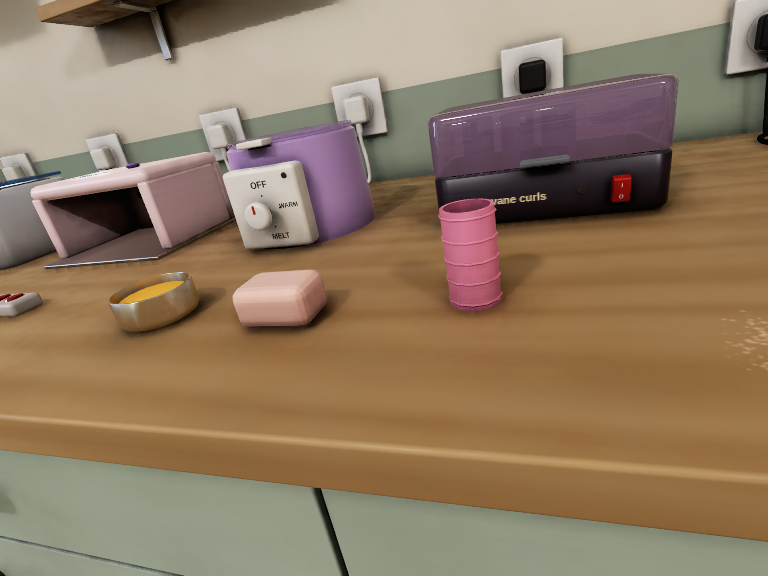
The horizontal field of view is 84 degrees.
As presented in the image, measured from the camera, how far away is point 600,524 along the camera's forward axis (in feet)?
0.61

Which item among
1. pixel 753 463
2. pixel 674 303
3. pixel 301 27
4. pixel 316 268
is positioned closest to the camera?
pixel 753 463

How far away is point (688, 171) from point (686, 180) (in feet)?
0.13

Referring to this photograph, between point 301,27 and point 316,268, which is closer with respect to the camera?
point 316,268

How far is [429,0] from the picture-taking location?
62.2 centimetres

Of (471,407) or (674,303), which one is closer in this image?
(471,407)

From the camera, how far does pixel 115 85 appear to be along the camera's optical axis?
821 mm

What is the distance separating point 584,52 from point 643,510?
0.63 m

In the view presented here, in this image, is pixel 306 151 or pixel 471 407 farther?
pixel 306 151

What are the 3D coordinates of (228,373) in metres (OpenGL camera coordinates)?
(-0.090, -0.049, -0.247)

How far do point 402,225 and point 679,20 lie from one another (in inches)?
18.39

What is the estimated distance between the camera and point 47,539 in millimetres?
360

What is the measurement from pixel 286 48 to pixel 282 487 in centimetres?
69.7

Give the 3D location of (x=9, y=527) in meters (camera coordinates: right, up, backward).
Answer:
(-0.325, -0.208, -0.371)

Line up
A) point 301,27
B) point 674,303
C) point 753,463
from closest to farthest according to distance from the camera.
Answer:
point 753,463 → point 674,303 → point 301,27

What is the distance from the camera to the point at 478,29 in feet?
2.04

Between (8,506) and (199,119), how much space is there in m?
0.67

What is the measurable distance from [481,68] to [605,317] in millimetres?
537

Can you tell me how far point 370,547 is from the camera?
0.785 feet

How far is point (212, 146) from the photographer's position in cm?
78.1

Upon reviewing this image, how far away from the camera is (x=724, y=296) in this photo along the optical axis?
0.23 m

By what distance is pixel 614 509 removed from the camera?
0.503 feet

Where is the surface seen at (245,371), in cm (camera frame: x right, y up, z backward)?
(-7.9, -4.8, -24.5)
